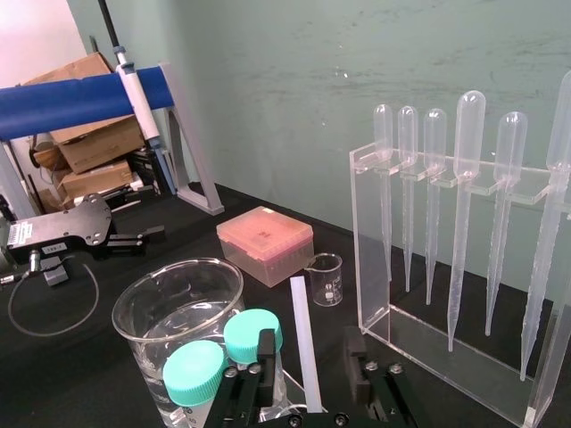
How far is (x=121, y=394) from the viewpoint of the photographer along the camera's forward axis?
326 millimetres

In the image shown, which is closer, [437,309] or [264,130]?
[437,309]

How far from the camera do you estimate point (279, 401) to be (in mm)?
225

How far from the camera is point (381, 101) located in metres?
0.718

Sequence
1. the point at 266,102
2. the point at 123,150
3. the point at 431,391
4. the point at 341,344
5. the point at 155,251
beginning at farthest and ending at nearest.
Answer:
the point at 123,150
the point at 266,102
the point at 155,251
the point at 341,344
the point at 431,391

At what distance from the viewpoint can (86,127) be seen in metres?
1.550

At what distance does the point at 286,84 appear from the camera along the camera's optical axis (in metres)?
0.913

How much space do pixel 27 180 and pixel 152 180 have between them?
947 millimetres

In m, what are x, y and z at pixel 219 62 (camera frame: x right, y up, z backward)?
(-0.218, 0.495, -1.103)

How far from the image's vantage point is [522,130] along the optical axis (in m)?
0.183

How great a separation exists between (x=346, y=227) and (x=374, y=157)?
69.1cm

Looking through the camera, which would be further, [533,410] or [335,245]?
[335,245]

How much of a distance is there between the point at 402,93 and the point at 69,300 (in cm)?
66.3

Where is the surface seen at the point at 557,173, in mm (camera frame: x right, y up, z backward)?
(143, 25, -185)

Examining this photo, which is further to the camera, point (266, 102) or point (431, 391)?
point (266, 102)

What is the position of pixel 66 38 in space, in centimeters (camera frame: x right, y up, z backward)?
(-135.1, 110.0, -211.1)

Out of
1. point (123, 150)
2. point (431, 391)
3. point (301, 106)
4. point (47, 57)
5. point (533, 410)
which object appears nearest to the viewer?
point (533, 410)

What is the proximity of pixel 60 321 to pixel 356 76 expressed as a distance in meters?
0.681

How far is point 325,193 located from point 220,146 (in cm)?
53.4

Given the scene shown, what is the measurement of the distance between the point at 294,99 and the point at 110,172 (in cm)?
112.9

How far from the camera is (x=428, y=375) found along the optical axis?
0.298 m

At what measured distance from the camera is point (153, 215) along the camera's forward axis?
2.342 ft

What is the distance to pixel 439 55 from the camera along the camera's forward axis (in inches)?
23.51
